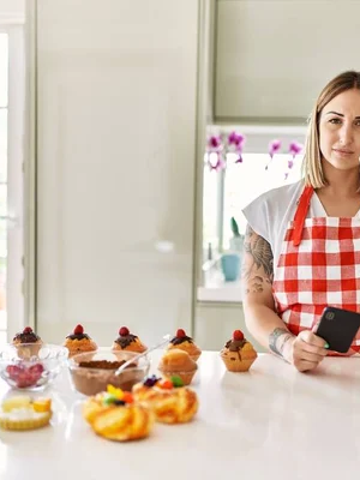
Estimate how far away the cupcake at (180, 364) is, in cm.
129.7
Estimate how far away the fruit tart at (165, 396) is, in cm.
108.6
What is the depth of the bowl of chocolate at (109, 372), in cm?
119.2
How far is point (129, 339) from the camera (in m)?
1.403
